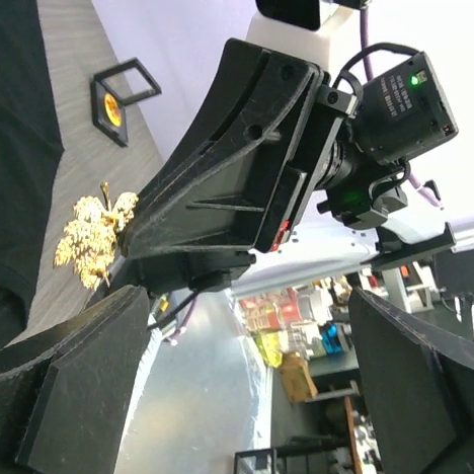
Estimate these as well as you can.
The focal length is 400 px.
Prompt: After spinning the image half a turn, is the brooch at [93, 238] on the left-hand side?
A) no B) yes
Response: A

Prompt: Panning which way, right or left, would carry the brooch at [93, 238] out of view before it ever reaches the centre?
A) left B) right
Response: B

